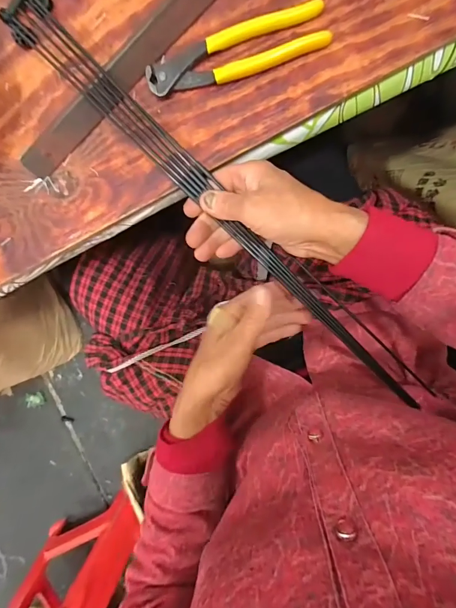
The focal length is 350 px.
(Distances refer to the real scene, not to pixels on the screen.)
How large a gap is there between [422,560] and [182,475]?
0.206 metres

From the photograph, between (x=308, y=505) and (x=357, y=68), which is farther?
(x=357, y=68)

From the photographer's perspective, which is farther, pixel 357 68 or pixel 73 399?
pixel 73 399

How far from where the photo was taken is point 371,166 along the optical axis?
2.979ft

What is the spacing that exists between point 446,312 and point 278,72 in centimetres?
25.5

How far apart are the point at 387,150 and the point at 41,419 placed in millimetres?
1506

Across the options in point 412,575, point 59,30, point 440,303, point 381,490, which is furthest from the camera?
point 59,30

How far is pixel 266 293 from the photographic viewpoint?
0.312 meters

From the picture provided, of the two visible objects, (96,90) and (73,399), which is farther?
(73,399)

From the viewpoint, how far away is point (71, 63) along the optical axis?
1.010ft

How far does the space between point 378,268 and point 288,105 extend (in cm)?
17.0

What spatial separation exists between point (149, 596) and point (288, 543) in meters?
0.181

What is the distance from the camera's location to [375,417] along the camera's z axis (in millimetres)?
270

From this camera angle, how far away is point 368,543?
20.1cm

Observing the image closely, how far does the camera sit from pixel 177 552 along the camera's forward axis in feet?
1.074

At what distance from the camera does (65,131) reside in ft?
1.062

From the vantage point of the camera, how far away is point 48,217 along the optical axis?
34.7 centimetres

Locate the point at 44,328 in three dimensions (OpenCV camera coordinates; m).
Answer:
(-0.551, 0.071, 1.030)

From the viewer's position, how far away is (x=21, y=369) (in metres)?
1.015

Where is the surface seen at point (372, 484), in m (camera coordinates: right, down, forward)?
(0.089, 0.111, 0.221)

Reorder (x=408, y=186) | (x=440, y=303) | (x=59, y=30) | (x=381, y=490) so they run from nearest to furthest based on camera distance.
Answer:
(x=381, y=490), (x=440, y=303), (x=59, y=30), (x=408, y=186)

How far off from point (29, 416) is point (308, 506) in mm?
1409

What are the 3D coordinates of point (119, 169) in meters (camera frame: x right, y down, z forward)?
(-0.108, -0.134, 0.334)
